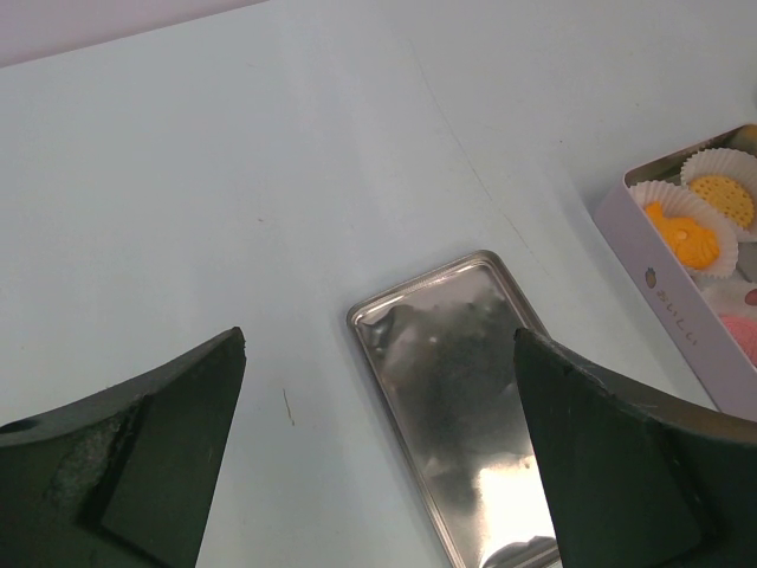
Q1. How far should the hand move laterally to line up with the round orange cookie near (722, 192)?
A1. 25.4 centimeters right, approximately.

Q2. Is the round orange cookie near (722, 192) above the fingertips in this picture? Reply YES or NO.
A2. YES.

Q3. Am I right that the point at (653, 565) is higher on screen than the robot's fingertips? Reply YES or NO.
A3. NO.

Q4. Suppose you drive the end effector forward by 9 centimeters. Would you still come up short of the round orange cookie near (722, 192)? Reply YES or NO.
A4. YES

